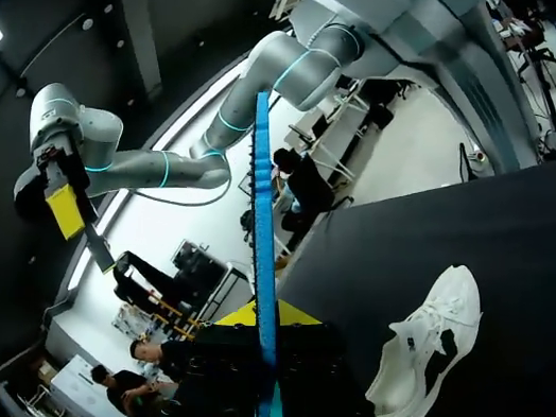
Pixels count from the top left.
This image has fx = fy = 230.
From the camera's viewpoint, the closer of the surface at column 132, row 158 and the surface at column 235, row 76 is the surface at column 132, row 158.
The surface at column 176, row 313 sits 7.0ft from the camera.
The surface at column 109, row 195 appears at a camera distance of 7.8ft.
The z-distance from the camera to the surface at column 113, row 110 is 7.3ft.
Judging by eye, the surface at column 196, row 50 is 9.4ft from the camera.
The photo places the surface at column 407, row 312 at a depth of 1.2ft.
